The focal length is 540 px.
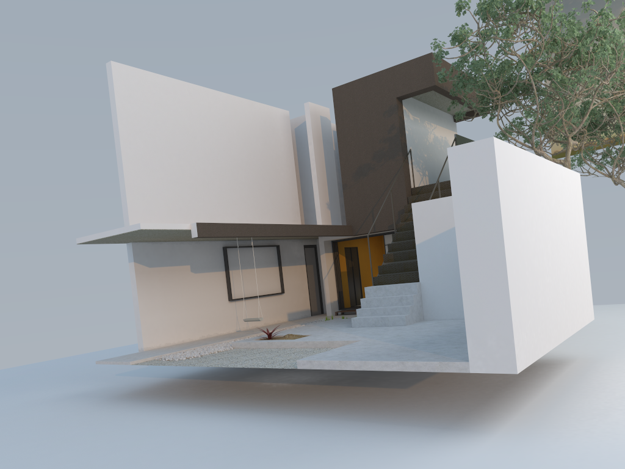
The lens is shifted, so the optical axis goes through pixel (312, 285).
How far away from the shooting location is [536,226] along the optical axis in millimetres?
6336

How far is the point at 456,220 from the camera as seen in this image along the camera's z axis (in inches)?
221

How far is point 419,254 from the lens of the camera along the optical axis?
10262 mm

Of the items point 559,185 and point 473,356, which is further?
point 559,185

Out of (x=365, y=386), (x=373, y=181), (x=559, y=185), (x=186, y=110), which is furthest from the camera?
(x=373, y=181)

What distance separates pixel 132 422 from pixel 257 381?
2714 mm

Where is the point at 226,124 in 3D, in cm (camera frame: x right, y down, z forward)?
(-210, -392, 1310)

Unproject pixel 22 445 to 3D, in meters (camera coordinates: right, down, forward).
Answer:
(-3.87, 2.13, 7.18)

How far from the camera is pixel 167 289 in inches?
447

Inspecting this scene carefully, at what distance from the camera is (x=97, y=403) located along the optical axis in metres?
9.52

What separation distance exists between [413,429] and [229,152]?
9141 millimetres

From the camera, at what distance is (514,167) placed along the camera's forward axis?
579cm

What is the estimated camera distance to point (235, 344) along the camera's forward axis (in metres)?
10.0

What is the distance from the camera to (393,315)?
32.8ft

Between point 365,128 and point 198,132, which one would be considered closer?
point 198,132

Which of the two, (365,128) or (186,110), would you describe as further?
(365,128)

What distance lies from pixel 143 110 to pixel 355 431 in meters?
8.33

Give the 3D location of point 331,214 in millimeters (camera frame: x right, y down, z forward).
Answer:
(516, -1980, 14947)

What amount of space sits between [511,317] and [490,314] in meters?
0.21

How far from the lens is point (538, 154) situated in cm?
1063

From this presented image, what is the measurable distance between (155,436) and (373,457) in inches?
121

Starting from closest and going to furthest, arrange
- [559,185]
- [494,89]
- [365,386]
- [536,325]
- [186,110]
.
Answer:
[536,325]
[559,185]
[365,386]
[494,89]
[186,110]

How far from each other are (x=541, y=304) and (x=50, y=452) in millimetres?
6196
